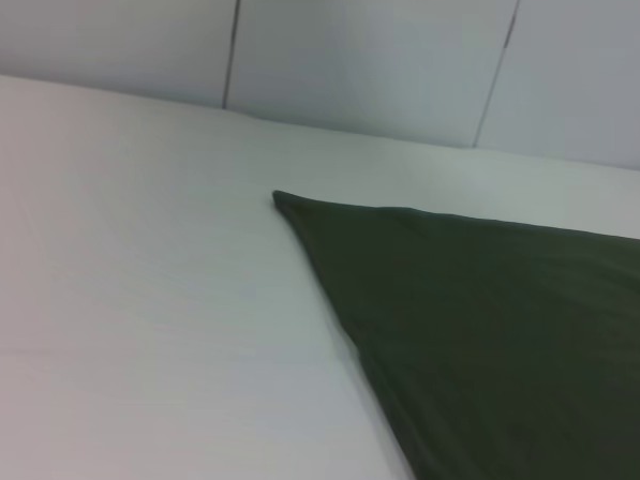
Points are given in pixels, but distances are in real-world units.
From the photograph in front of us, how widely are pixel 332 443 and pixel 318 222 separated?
28.5 centimetres

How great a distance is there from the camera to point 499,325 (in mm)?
470

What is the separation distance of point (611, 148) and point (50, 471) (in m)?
1.06

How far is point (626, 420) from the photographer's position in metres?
0.39

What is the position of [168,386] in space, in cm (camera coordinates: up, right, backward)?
(-7.3, -7.6, -32.8)

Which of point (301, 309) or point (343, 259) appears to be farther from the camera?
point (343, 259)

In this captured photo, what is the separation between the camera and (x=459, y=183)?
0.80m

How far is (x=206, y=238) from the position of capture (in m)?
0.50

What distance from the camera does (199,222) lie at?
0.53 meters

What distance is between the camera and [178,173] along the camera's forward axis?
2.043ft

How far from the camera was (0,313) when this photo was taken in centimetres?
35.6

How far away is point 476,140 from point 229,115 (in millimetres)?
387

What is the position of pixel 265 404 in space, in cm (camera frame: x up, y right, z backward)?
(-8.3, -2.8, -33.0)

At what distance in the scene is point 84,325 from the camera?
0.36 metres

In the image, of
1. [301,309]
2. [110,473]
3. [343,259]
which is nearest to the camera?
[110,473]

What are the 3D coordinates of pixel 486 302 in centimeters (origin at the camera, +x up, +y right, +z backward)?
(-4.8, 12.7, -50.0)

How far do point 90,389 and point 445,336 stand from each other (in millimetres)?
228

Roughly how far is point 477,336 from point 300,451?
185 mm

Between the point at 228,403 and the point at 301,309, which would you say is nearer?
the point at 228,403

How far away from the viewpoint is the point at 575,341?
47.2 cm

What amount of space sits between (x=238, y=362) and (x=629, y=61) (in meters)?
0.94

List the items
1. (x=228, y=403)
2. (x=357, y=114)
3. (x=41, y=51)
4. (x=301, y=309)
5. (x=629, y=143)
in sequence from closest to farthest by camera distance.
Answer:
(x=228, y=403) → (x=301, y=309) → (x=41, y=51) → (x=357, y=114) → (x=629, y=143)

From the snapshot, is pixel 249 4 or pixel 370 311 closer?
pixel 370 311
